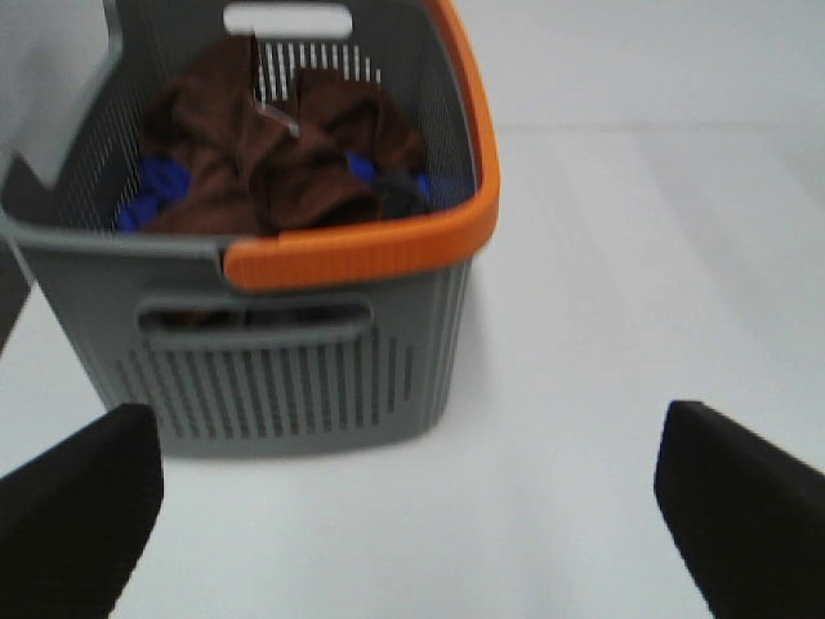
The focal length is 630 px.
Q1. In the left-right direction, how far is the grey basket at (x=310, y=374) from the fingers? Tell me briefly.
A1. Roughly 0.055 m left for the grey basket at (x=310, y=374).

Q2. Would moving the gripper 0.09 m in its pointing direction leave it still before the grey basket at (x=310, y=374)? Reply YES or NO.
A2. YES

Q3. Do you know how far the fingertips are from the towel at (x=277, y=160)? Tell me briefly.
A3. About 0.355 m straight-line.

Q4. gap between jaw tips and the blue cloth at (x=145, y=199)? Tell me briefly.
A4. About 0.434 m.

